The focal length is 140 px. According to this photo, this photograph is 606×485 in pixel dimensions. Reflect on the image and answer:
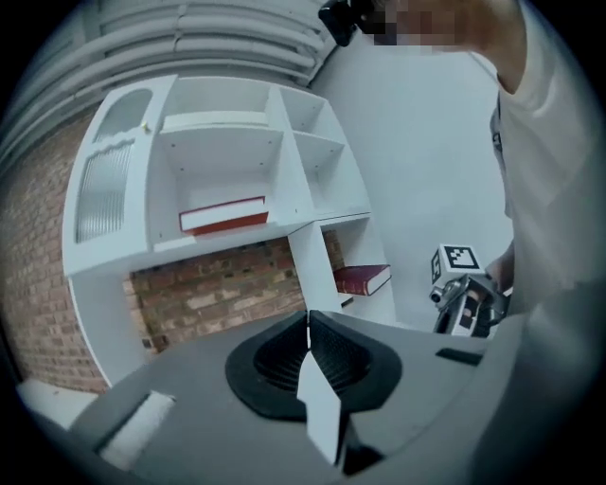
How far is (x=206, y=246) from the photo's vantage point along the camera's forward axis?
0.348m

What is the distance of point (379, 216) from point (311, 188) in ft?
1.538

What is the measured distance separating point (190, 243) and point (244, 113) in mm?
428

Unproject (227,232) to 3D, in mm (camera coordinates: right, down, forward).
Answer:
(-171, -19, 295)

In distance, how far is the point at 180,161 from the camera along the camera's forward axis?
0.366 metres

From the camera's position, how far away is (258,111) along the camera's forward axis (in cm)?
52.4

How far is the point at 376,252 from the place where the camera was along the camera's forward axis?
1.811ft

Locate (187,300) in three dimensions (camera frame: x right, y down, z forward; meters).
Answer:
(-0.468, 0.238, 0.451)

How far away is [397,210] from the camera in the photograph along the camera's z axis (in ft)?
2.431

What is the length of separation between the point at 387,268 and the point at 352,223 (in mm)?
261

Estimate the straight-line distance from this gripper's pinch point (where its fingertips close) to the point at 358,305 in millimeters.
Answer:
711

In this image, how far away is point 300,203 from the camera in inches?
17.00

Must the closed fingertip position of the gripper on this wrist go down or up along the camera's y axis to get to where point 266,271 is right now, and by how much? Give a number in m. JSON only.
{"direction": "down", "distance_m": 0.084}

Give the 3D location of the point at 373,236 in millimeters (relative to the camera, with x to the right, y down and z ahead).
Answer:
(278, -19, 548)

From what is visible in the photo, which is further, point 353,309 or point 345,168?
point 353,309

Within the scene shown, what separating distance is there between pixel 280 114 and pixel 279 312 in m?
0.820

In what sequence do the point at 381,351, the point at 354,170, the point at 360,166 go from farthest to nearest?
the point at 360,166
the point at 354,170
the point at 381,351

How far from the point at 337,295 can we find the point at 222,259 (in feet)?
1.541

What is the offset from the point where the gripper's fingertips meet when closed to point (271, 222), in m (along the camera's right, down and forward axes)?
(-0.092, -0.100, 0.241)

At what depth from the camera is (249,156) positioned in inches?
19.34

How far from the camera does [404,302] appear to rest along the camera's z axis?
78.4 cm

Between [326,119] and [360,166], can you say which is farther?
[360,166]

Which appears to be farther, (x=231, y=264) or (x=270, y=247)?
(x=270, y=247)

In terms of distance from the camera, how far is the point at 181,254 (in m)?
0.333

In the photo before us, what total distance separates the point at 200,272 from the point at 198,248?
233 millimetres

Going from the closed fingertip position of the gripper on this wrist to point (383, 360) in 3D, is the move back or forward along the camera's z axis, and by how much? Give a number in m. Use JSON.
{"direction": "back", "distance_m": 0.065}

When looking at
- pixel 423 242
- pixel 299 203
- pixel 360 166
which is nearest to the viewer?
pixel 299 203
